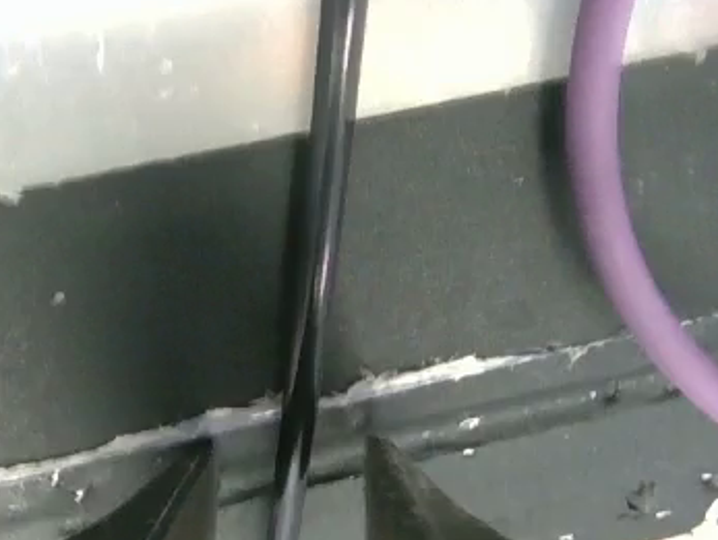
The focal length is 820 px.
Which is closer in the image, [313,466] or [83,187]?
[83,187]

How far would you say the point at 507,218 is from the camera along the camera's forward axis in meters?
0.14

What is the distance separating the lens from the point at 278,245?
12.7 cm

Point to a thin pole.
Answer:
[315, 162]

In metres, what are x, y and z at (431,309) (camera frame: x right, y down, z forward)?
(0.012, 0.007, 0.138)

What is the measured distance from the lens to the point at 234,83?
11.7cm

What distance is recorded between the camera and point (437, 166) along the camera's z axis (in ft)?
0.42

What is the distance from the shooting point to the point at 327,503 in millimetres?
155

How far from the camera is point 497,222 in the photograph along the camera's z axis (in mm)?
135

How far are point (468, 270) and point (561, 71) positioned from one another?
3.3 cm

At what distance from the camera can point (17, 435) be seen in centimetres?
13.0

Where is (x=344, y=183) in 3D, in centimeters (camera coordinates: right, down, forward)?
(-0.2, -1.3, 12.6)

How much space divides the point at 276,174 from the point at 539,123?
0.04 meters

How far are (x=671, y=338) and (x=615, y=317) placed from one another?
0.01 m

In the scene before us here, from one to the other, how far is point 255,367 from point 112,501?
3.7 cm

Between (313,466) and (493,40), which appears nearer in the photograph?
(493,40)

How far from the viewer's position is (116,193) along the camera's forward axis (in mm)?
118
